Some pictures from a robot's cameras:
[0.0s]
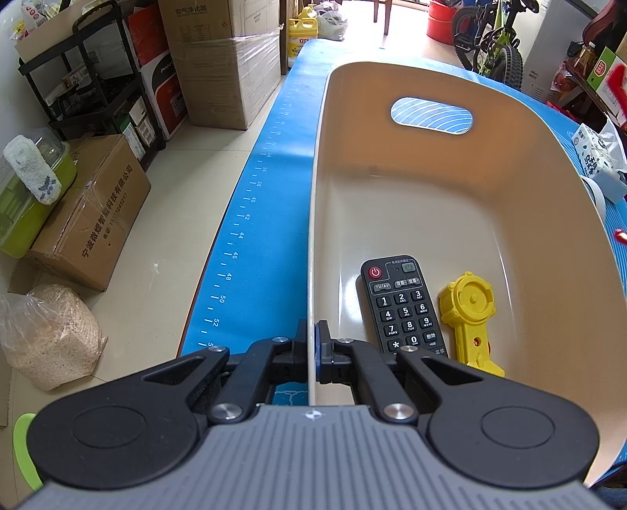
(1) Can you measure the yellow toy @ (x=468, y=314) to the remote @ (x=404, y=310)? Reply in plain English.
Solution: Somewhere around 53 millimeters.
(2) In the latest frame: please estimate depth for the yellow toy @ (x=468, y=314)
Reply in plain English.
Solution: 196 millimeters.
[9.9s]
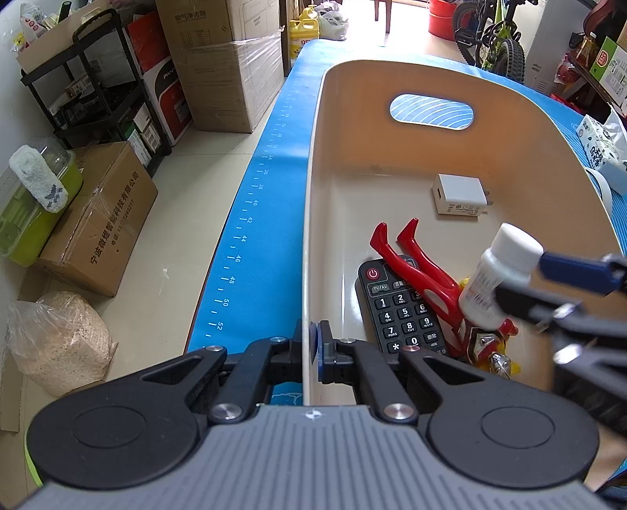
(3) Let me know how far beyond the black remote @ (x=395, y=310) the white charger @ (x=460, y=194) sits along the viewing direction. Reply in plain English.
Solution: Roughly 43 millimeters farther from the camera.
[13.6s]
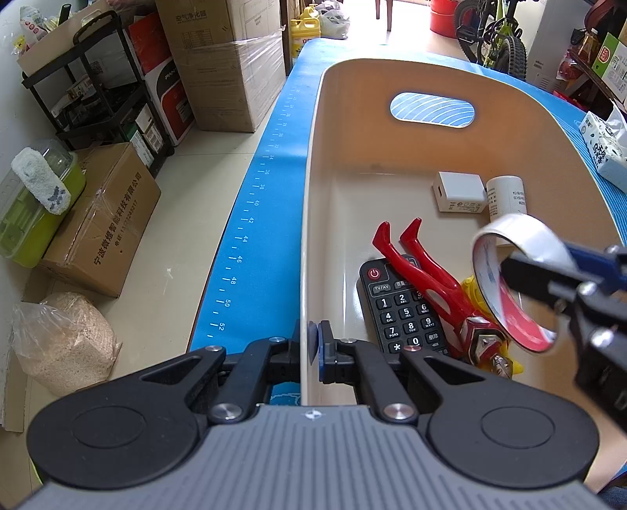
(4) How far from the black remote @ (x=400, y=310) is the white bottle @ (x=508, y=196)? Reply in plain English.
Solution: About 143 millimeters, straight-line.
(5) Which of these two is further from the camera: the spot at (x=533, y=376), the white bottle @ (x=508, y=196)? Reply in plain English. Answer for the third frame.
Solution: The white bottle @ (x=508, y=196) is farther.
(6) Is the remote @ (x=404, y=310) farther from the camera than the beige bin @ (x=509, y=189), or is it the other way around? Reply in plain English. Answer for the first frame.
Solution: I'd go with the beige bin.
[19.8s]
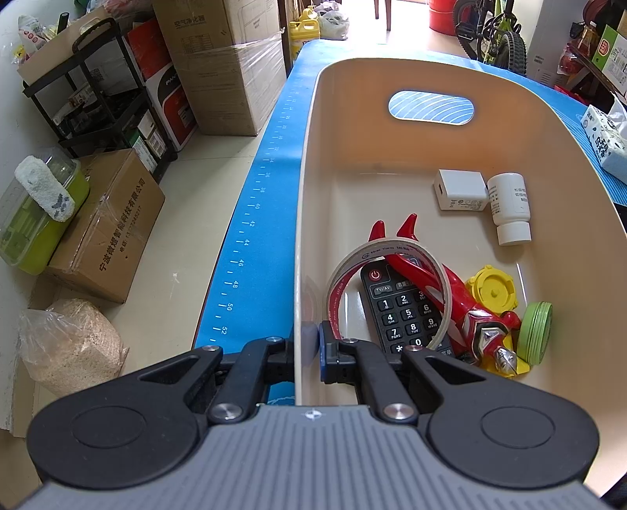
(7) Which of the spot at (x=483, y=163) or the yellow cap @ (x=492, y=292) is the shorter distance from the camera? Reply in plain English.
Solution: Should be the yellow cap @ (x=492, y=292).
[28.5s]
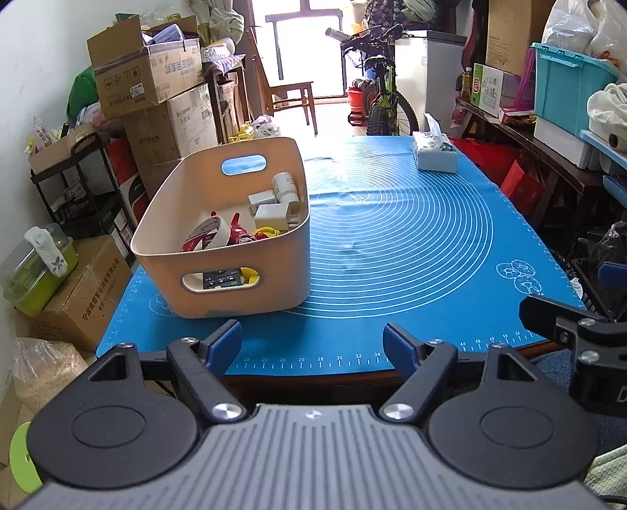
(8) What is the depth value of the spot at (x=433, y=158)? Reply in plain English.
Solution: Maybe 569 millimeters.
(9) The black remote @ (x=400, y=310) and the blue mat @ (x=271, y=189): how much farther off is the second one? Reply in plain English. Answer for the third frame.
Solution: By about 74 millimeters.
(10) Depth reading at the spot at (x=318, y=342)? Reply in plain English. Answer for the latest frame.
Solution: Roughly 305 millimeters.
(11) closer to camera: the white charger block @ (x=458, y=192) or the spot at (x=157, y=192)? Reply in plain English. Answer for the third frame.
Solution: It looks like the white charger block @ (x=458, y=192) is nearer.
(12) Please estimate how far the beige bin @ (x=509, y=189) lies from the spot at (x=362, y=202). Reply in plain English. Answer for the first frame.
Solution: Around 154 millimeters, point to point.
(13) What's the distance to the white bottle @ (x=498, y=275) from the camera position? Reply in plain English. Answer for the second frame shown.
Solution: About 135 millimeters.
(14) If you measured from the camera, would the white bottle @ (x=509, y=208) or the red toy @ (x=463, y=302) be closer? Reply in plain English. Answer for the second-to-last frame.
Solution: I'd say the red toy.
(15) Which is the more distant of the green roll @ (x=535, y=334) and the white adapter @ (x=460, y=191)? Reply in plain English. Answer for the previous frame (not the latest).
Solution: The farther one is the white adapter.
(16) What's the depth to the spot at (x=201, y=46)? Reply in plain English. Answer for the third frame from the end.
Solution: Somewhere near 656 millimeters.
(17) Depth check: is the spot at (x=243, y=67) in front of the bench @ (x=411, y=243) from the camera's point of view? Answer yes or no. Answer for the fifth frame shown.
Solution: no
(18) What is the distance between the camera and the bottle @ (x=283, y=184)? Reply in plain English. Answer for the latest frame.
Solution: Roughly 472 millimeters from the viewpoint.
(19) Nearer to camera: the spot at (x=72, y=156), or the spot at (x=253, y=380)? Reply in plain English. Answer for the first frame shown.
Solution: The spot at (x=253, y=380) is the nearer one.
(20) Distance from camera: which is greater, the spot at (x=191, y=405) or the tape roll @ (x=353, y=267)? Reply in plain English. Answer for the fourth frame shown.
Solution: That would be the tape roll @ (x=353, y=267).
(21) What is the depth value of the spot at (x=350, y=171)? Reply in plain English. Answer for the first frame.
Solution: About 274 millimeters from the camera.
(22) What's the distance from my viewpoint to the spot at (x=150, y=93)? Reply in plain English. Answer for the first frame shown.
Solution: That's 739 millimeters.
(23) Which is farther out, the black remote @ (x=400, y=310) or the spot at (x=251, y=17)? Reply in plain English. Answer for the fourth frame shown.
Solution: It's the spot at (x=251, y=17).
